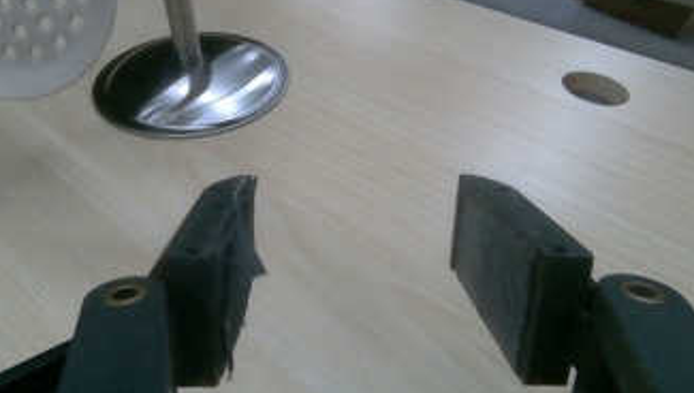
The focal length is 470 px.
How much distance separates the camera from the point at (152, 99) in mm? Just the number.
314
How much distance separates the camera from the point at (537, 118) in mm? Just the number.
340
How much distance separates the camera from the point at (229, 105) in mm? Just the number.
317
